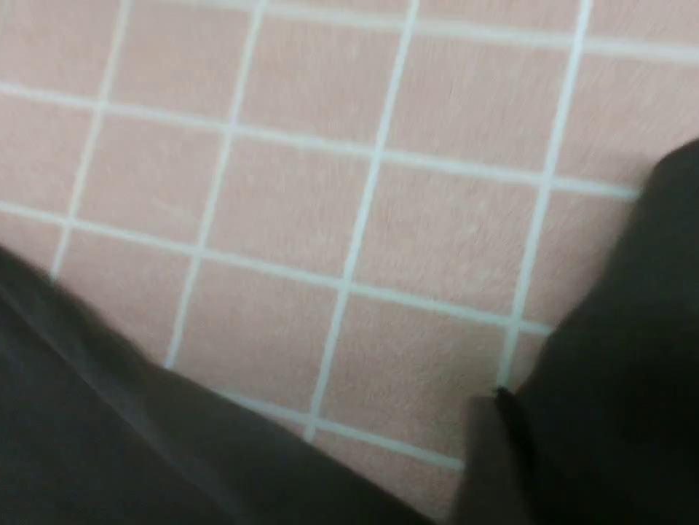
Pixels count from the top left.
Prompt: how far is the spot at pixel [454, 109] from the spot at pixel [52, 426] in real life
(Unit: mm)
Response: 141mm.

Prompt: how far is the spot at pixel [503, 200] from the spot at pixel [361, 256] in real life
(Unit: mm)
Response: 39mm.

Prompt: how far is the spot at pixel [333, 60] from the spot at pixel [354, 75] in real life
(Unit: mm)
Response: 8mm.

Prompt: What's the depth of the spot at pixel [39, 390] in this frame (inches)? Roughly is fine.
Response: 8in.

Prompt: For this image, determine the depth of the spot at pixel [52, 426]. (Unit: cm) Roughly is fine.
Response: 19cm.

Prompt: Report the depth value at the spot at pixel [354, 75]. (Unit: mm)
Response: 180mm.

